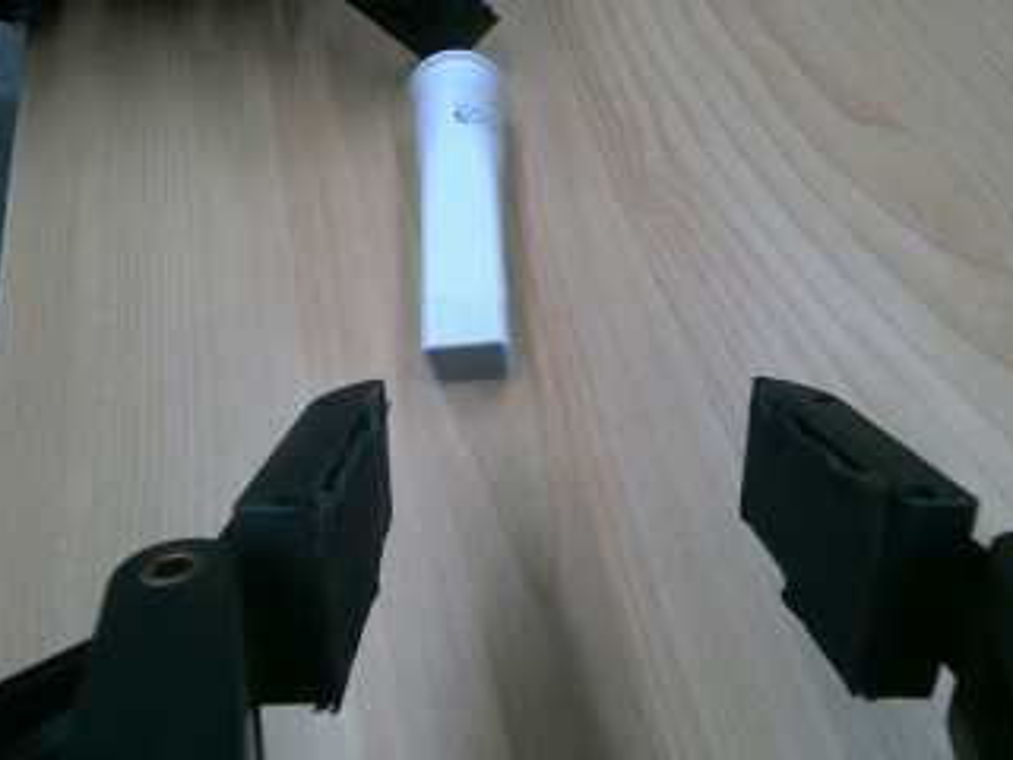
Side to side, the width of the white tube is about 1.8 cm.
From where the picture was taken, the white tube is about 18.0 cm away.
